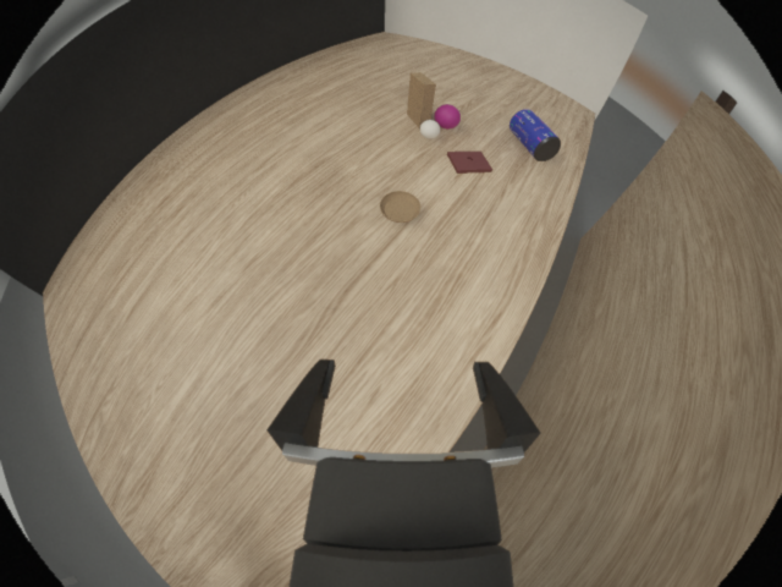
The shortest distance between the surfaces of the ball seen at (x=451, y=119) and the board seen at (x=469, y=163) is 0.073 m.
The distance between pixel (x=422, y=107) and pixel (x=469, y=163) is 0.152 m.
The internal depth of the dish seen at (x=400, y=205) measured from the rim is 0.009 m.
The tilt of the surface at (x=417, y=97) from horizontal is 89°.
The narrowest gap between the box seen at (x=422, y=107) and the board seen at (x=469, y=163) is 0.098 m.
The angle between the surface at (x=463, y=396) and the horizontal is 0°.
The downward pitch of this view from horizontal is 67°.
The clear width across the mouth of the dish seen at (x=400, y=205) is 0.060 m.
